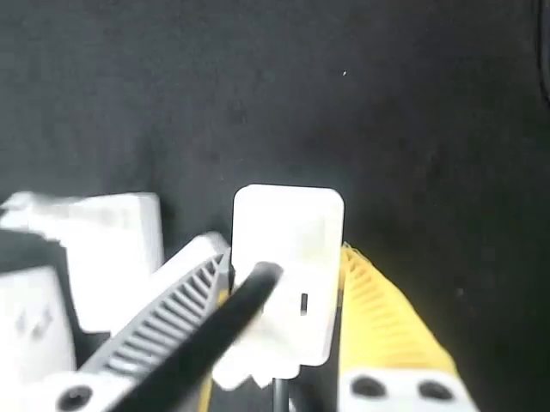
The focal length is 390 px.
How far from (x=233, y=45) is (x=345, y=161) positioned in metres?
0.059

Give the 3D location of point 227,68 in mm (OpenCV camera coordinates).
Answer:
(-14, -49, 144)

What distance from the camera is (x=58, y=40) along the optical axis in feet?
0.502

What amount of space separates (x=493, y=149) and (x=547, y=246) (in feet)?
0.122

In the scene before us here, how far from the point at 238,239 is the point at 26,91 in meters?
0.110

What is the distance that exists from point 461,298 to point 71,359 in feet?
0.490

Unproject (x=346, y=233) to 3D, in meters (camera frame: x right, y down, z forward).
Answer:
(0.029, 0.012, 0.140)

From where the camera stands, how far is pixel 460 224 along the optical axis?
0.135 metres

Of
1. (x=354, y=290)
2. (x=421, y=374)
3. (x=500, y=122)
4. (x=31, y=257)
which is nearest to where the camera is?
(x=421, y=374)

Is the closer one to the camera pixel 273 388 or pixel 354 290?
pixel 354 290

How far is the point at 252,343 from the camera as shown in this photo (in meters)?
0.124

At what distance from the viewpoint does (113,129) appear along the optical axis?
0.151 metres

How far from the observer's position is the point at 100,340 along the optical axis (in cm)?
15.6

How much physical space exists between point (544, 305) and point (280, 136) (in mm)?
107

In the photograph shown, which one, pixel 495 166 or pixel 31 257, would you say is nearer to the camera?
pixel 495 166

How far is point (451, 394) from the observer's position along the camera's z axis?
0.233 ft

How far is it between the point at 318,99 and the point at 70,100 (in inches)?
3.77

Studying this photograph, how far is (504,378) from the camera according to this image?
5.32 inches

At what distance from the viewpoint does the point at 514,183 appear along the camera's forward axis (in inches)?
5.19

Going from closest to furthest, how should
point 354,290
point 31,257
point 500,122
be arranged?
1. point 354,290
2. point 500,122
3. point 31,257

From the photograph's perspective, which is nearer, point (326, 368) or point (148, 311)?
point (148, 311)

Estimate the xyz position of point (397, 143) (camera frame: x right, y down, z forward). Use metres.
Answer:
(0.046, -0.020, 0.137)

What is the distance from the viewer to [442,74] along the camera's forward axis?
5.26 inches
